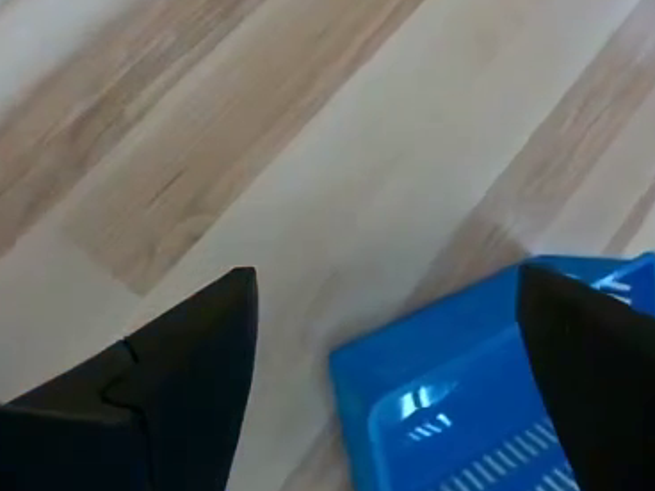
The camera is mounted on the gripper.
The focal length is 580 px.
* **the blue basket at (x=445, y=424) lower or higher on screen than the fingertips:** lower
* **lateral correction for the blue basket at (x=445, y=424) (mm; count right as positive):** 44
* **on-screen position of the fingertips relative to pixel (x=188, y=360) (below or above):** above
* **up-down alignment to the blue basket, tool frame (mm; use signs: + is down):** 151
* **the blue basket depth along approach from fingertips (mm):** 133
